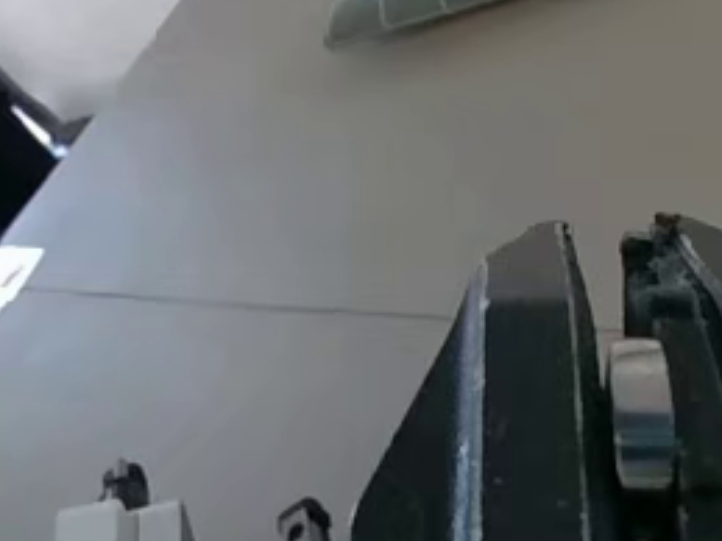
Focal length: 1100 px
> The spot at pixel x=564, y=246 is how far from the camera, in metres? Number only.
0.085
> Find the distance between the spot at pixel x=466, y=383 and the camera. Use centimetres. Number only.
7.3
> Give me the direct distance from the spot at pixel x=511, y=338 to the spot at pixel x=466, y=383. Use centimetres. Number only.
0.4
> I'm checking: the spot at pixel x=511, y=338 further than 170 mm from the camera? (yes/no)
No.
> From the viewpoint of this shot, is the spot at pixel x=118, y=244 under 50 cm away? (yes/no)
No.
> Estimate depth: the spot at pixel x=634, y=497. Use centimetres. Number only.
6.5
